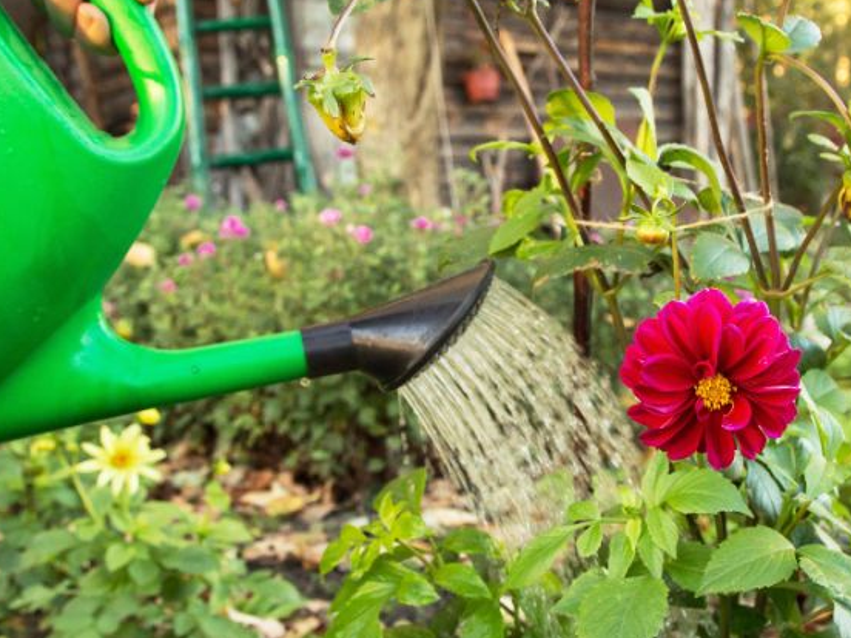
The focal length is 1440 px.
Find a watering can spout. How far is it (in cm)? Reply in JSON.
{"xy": [210, 369], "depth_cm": 74.6}
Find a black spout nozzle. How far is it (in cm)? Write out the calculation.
Location: (398, 330)
Edges: (307, 372), (492, 282)
Apparent size = √((492 - 307)² + (372 - 282)²) = 206 px
Actual size ≈ 10.6 cm
Depth = focal length · actual size / apparent size = 1440 · 10.6 / 206 = 74.1 cm
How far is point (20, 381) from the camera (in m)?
0.72
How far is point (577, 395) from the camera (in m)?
0.83
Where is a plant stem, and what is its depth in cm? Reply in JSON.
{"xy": [713, 107], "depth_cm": 82.2}
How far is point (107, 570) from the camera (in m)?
1.20
